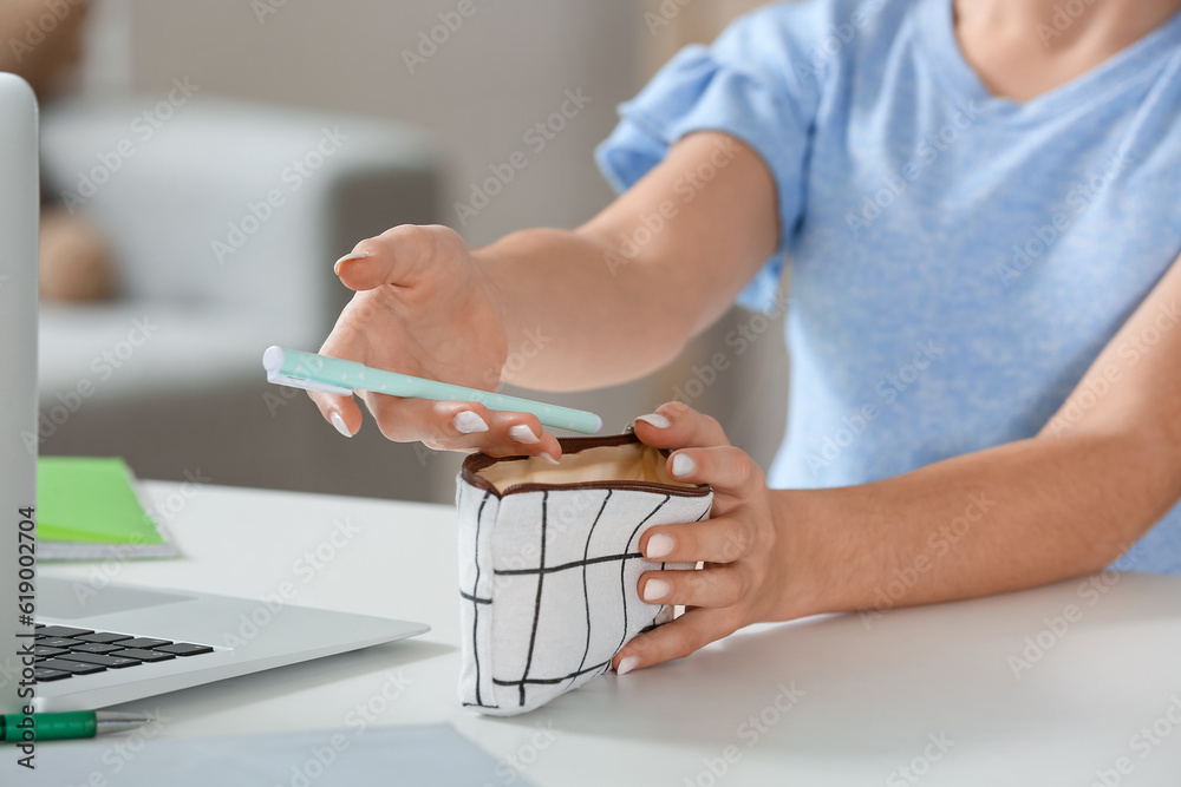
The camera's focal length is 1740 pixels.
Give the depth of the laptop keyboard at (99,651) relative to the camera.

About 74.6 centimetres.

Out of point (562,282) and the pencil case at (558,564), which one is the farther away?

Point (562,282) is the more distant one.

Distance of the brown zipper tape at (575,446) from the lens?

I'd say 76.9 centimetres.

